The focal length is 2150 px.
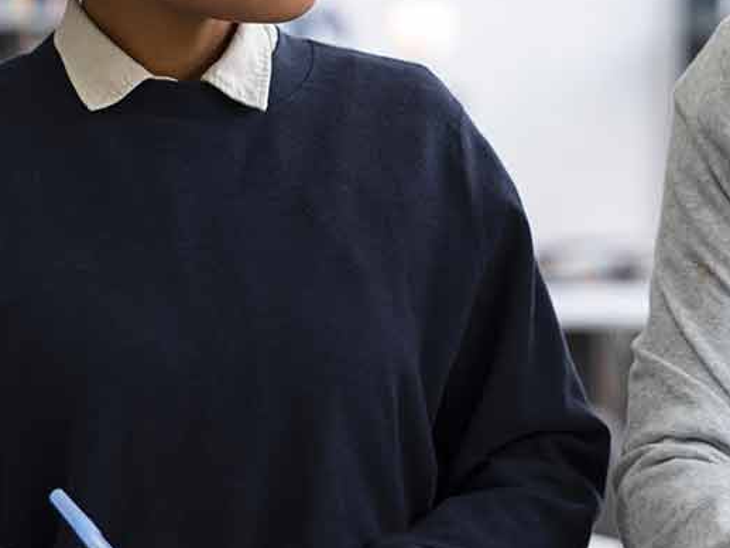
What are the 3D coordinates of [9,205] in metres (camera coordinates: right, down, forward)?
(-0.29, -0.06, 1.72)

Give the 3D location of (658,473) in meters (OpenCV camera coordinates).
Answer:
(0.23, 0.16, 1.73)

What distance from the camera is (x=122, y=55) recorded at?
5.91 feet

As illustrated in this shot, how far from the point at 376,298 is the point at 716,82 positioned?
407 mm

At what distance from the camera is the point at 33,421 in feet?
5.56

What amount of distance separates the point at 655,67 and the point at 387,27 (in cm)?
107

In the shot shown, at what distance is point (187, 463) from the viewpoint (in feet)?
5.64

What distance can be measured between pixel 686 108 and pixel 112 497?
631 millimetres

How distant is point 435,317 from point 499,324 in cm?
6

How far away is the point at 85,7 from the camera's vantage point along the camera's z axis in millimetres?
1837

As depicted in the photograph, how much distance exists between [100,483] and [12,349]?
127 mm

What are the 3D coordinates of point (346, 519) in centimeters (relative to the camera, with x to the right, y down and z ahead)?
(-1, 20, 172)

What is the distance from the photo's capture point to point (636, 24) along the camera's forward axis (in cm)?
748

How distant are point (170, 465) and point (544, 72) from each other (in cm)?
586

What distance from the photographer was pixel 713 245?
1.87m

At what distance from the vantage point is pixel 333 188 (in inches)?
70.0

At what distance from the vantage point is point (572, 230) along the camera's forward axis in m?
7.52

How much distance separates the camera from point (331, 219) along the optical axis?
69.6 inches
